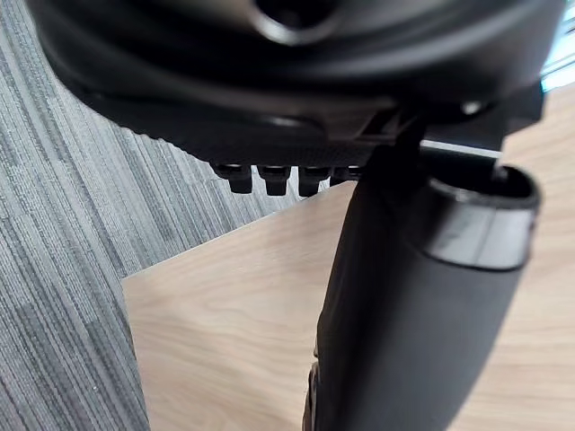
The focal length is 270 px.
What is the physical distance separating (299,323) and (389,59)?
0.20 metres

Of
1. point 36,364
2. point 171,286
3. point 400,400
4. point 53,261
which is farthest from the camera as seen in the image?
point 53,261

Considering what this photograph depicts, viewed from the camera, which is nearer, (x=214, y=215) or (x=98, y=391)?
(x=98, y=391)

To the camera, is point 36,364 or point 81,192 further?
point 81,192

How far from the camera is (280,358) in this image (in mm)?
236

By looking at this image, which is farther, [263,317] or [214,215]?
[214,215]

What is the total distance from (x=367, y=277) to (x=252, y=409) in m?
0.29

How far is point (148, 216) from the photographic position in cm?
64.7

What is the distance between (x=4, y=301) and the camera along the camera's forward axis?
1.441 ft

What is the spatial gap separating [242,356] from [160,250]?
471 mm

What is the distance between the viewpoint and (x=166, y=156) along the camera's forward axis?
0.71m

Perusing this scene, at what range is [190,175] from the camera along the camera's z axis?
0.75 m

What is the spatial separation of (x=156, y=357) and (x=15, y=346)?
24.2cm

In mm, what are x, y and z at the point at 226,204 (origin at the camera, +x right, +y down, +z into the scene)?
(-220, -73, 821)

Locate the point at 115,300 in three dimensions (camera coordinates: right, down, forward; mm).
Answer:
(-382, 151, 558)

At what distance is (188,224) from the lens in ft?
2.35

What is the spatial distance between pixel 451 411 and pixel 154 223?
2.342ft

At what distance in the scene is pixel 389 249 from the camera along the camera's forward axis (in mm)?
44

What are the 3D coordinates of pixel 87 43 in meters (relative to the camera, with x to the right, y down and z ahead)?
(-0.031, -0.027, 0.039)

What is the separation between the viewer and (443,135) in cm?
4.6

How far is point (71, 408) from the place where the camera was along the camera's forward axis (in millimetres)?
470

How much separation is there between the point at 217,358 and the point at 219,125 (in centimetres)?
31.8

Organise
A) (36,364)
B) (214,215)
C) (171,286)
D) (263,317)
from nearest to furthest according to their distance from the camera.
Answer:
(263,317) < (171,286) < (36,364) < (214,215)
